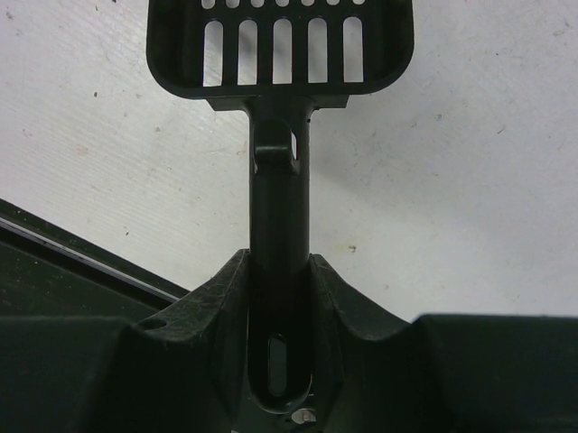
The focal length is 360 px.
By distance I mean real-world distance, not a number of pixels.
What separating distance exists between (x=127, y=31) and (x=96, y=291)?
200 millimetres

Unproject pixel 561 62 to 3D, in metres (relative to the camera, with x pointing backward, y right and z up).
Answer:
(-0.183, 0.143, 0.079)

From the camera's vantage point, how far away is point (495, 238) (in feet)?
0.795

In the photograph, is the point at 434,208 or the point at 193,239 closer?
the point at 434,208

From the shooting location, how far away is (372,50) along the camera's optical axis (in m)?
0.149

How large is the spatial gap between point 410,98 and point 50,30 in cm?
19.5

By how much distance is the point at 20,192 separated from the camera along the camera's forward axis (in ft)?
0.774

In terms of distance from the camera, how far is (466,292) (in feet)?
0.884

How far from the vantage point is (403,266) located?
25.8 centimetres

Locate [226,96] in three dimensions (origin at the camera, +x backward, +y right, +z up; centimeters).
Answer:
(-13.0, -2.2, 4.3)

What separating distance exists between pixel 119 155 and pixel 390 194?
6.76 inches

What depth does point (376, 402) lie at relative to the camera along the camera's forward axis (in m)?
0.052

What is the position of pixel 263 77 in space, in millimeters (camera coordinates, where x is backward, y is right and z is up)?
(-147, -10, 57)

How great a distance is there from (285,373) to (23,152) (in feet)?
0.698

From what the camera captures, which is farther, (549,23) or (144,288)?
(144,288)

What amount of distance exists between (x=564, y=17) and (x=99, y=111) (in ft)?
0.817

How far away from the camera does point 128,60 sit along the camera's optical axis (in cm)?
19.0

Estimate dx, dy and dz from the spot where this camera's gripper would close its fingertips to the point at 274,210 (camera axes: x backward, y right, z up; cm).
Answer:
(2.4, -0.2, 2.0)

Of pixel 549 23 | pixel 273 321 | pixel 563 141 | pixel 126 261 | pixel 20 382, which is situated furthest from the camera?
pixel 126 261

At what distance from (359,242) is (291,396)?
14.2 cm

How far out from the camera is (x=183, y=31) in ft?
0.483

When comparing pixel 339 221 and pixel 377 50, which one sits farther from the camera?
pixel 339 221

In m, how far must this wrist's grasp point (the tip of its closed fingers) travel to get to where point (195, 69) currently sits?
0.088

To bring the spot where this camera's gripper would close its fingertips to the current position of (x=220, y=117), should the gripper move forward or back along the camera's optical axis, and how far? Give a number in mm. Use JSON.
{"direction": "forward", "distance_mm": 55}

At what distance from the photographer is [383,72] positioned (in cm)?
14.2

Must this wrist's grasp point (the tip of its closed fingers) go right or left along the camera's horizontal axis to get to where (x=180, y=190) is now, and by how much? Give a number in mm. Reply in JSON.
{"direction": "left", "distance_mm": 67}

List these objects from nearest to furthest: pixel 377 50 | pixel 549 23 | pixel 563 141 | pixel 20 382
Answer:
1. pixel 20 382
2. pixel 377 50
3. pixel 549 23
4. pixel 563 141
